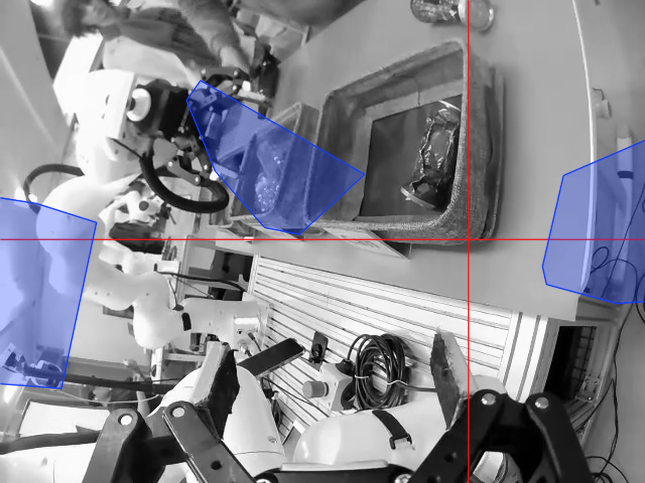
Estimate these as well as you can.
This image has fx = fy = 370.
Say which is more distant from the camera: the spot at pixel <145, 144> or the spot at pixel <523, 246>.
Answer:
the spot at pixel <145, 144>
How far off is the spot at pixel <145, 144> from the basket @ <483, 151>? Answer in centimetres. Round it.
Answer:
42 centimeters
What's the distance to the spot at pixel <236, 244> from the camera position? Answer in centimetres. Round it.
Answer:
107 centimeters
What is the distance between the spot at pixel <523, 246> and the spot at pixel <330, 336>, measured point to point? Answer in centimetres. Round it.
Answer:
57 centimeters
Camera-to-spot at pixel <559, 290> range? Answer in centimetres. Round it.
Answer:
30 centimeters
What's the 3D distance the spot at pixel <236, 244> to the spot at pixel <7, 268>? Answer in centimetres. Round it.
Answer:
357 centimeters
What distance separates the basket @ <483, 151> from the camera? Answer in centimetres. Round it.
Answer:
36 centimeters
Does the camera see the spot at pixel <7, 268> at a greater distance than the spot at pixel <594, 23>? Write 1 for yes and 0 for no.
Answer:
1
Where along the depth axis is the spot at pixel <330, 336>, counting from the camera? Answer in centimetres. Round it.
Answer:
84 centimeters
